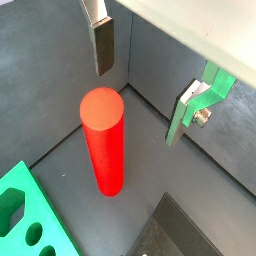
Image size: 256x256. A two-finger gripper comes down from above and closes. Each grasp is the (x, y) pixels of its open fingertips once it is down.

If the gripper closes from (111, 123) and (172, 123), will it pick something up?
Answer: No

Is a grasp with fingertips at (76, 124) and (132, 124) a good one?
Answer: Yes

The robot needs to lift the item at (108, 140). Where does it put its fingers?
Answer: [[76, 135], [131, 123]]

